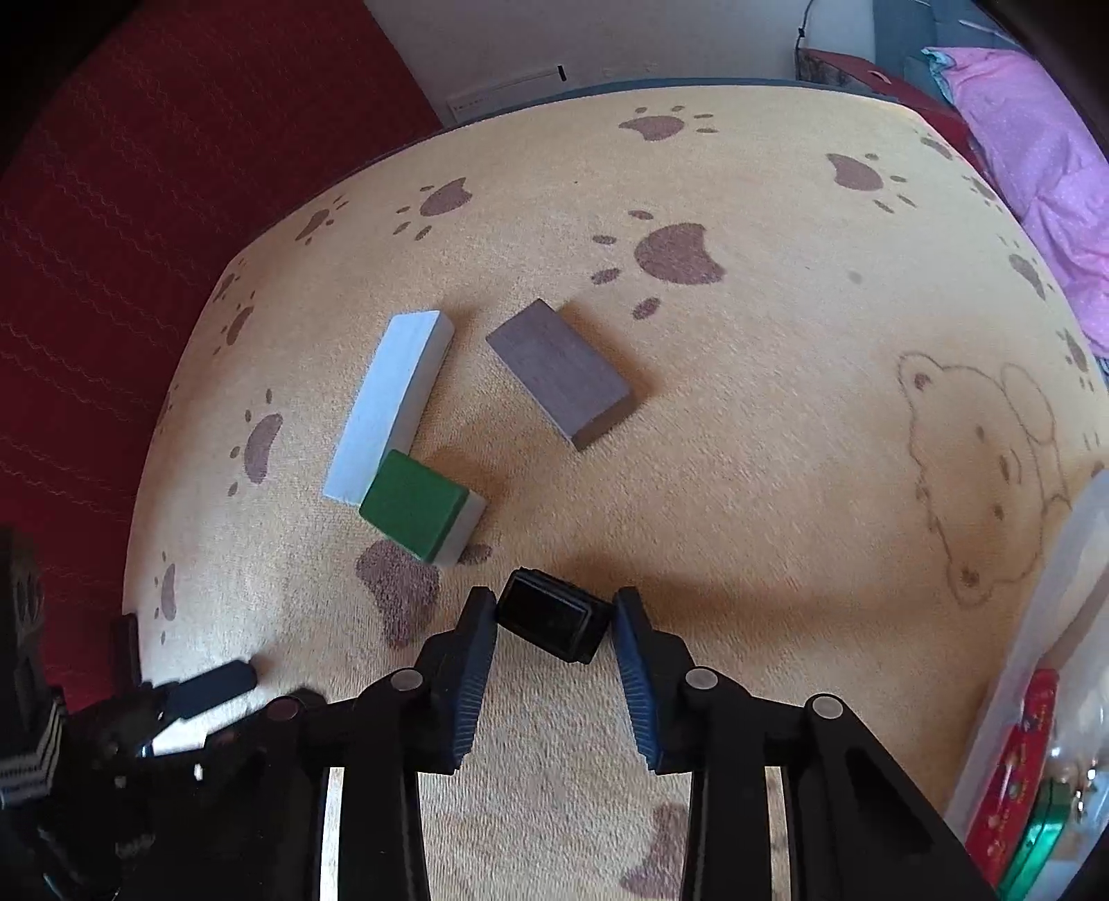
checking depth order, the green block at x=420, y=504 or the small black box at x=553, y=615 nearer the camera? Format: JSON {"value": "small black box"}
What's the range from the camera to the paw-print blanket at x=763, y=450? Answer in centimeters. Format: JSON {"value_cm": 13.0}
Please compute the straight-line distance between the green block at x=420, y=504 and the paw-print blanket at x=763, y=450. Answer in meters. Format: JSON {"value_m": 0.117}
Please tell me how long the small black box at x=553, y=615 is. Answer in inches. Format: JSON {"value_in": 1.2}
